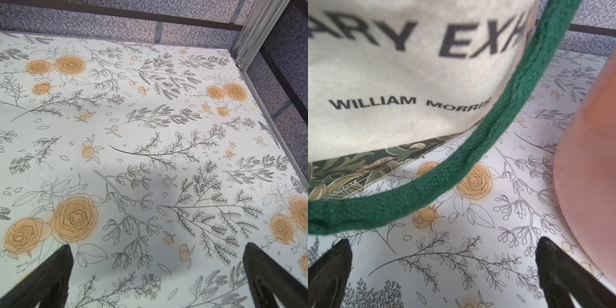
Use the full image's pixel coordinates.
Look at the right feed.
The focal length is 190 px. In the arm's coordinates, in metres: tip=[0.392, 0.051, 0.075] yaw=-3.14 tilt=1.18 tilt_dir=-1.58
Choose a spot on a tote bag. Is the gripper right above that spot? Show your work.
Tote bag: at (344, 74)
Going straight down, the gripper lands at: (440, 268)
Error right in the image ~ -0.037 m
Error up in the image ~ 0.038 m
Image right, in the arm's axes = (cos(yaw), sin(yaw)) = (cos(-3.14), sin(-3.14)) = (-1.000, -0.002)
Image up, in the arm's axes = (-sin(yaw), cos(yaw)) = (0.002, -1.000)
Move = error right * image right + error up * image up = -0.037 * (-1.000, -0.002) + 0.038 * (0.002, -1.000) = (0.037, -0.038) m
Goal = tip + move = (0.392, 0.051) + (0.037, -0.038) = (0.429, 0.013) m
Distance to move = sqrt(0.037**2 + (-0.038)**2) = 0.053 m
Lined up (within 0.02 m)? 0.053 >= 0.02, so no
